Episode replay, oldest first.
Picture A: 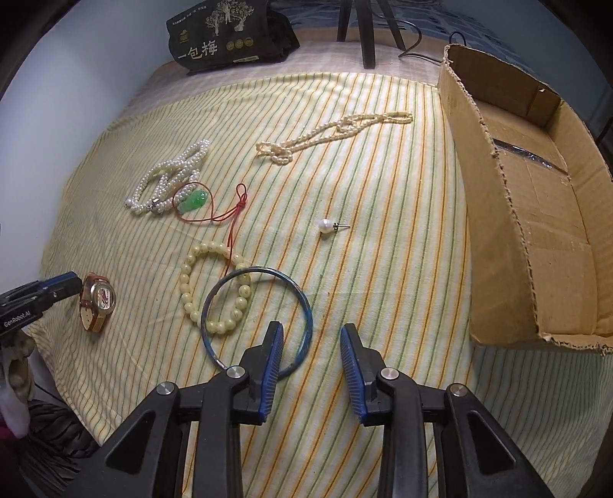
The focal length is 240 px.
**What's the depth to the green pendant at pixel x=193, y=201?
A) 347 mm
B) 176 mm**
B

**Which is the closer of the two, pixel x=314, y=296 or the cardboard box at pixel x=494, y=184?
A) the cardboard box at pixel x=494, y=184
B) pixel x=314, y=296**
A

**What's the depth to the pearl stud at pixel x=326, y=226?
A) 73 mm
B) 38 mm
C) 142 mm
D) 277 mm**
C

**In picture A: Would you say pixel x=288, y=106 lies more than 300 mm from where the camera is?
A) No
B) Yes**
A

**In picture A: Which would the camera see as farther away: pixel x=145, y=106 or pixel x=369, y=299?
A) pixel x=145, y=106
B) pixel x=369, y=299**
A

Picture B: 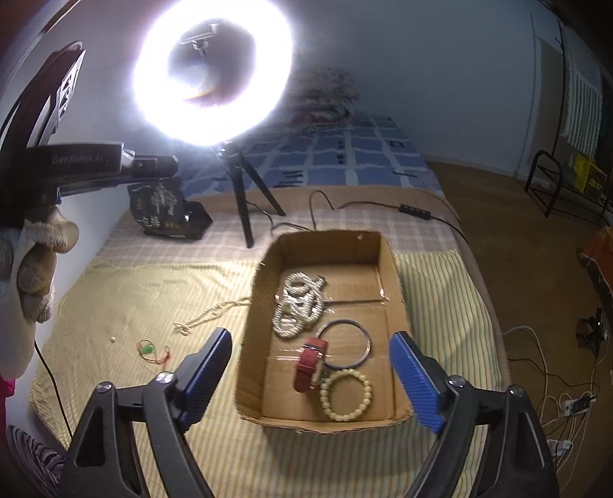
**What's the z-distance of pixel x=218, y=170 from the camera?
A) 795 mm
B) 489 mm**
A

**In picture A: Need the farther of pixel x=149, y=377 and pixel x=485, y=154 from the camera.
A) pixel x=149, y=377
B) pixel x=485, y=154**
A

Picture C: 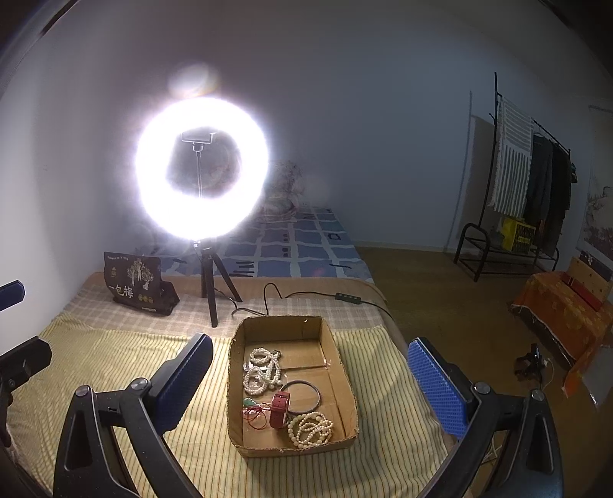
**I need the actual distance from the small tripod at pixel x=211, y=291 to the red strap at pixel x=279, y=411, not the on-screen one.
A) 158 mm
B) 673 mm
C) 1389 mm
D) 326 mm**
D

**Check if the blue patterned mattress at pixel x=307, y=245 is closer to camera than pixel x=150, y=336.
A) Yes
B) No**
B

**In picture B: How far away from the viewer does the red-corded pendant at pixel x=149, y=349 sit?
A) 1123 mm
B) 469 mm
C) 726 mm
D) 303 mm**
D

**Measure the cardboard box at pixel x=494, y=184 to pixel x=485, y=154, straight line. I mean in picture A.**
18 mm

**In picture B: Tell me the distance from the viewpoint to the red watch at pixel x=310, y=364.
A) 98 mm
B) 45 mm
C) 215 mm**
C

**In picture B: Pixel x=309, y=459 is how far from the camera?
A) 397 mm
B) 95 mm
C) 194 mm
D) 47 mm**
C

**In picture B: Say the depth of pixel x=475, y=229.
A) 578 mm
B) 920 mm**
B

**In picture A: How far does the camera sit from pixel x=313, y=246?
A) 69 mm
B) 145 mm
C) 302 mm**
B

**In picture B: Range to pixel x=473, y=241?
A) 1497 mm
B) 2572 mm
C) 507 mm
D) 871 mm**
D

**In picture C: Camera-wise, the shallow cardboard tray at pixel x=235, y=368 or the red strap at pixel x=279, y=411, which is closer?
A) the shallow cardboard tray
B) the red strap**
B

